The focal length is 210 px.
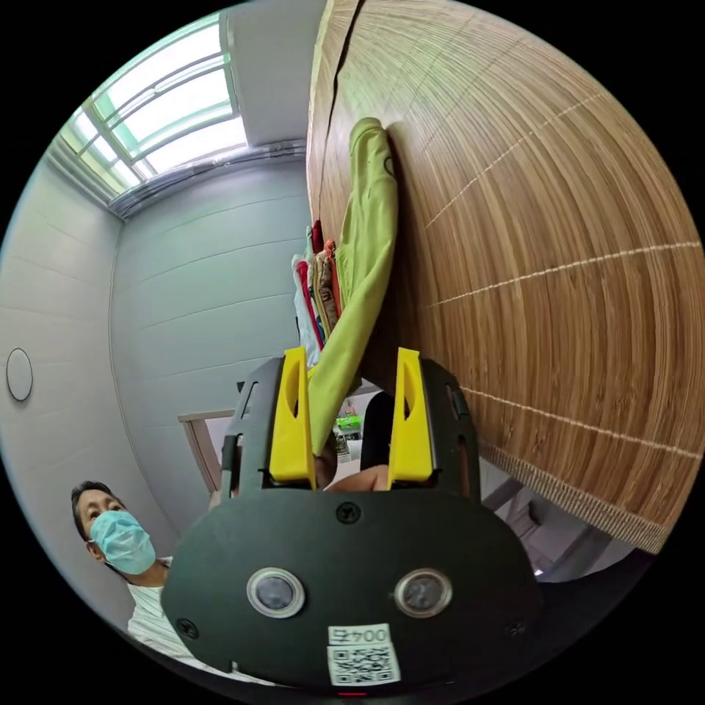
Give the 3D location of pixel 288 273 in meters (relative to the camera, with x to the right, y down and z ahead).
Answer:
(-0.582, -0.739, 1.628)

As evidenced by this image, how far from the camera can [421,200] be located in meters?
0.15

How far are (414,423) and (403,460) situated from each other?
16 mm

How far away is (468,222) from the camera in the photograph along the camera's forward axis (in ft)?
0.35

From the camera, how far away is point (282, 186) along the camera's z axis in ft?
4.88

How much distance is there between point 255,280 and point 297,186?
1028 mm

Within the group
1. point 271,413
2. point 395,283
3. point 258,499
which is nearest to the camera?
point 258,499

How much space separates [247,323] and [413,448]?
5.905ft

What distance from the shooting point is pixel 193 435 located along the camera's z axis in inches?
60.28

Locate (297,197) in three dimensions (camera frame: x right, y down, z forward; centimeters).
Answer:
(-54.8, -153.3, 154.7)

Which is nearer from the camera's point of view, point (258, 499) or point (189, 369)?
point (258, 499)

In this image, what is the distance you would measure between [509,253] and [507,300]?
0.03 meters

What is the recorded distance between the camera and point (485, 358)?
11.7 cm

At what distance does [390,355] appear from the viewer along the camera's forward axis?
272 millimetres

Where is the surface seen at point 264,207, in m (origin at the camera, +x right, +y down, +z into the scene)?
(-0.842, -1.404, 1.489)

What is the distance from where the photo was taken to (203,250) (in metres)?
1.39

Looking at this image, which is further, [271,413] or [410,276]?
[410,276]

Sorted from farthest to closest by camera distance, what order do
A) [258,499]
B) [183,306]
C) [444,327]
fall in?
1. [183,306]
2. [444,327]
3. [258,499]

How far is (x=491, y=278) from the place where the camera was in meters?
0.10

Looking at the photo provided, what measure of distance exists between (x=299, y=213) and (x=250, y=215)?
455mm

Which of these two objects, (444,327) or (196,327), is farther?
(196,327)

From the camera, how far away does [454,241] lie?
0.12 meters

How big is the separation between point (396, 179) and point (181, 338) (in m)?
2.01
